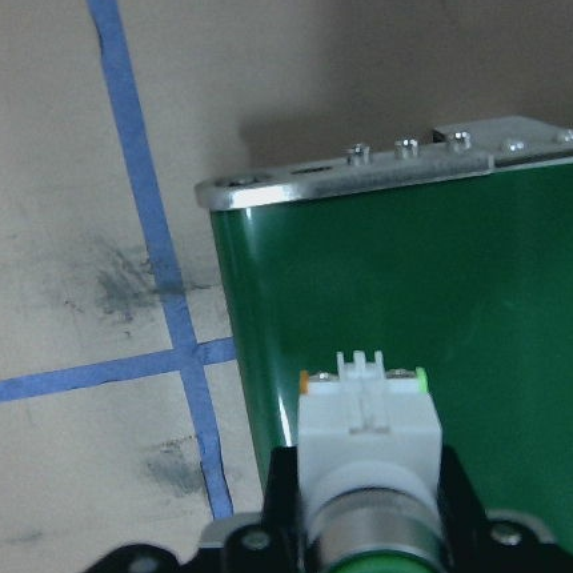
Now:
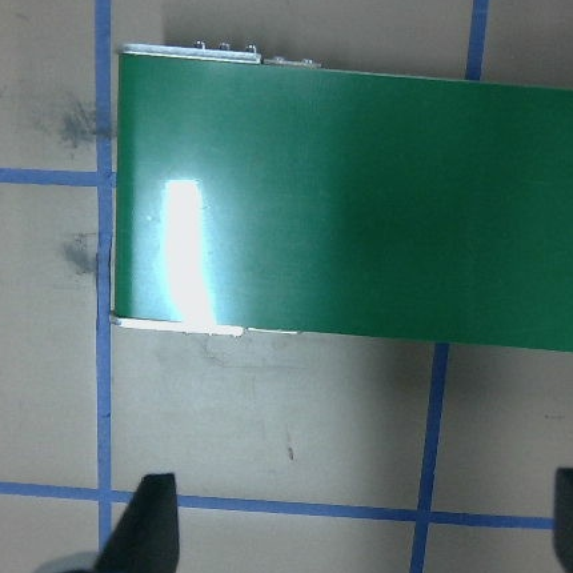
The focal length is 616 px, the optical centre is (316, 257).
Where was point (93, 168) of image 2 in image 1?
[167, 345]
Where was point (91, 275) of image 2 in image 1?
[198, 493]
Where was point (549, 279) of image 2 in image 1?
out of view
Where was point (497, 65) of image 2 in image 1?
out of view
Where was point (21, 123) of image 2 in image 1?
[32, 303]
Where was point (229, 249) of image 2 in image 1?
hidden
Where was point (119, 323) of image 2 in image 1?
out of view
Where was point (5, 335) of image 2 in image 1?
out of view
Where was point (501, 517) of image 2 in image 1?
out of view
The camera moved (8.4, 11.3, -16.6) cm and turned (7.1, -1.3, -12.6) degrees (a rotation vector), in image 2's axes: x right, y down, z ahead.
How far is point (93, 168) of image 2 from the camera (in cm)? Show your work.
Match in image 1: (167, 345)
Lens distortion: small
Without the rotation = (167, 345) rotated by (-7.1, 1.3, 12.6) degrees = (154, 389)
Parallax in y = 389 - 168 = 221 px
Pixels from centre = 389 - 257 = 132 px
Depth = (focal length * move down - pixels from centre * move ahead) / parallax = (616 * 11.3 - 132 * (-16.6)) / 221 = (6960.8 - (-2191.2)) / 221 = 9152 / 221 = 41.4 cm
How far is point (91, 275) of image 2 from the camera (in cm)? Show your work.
Match in image 1: (198, 493)
Lens distortion: small
Without the rotation = (198, 493) rotated by (-7.1, 1.3, 12.6) degrees = (147, 551)
Parallax in y = 551 - 275 = 276 px
Pixels from centre = 551 - 257 = 294 px
Depth = (focal length * move down - pixels from centre * move ahead) / parallax = (616 * 11.3 - 294 * (-16.6)) / 276 = (6960.8 - (-4880.4)) / 276 = 11841.2 / 276 = 42.9 cm
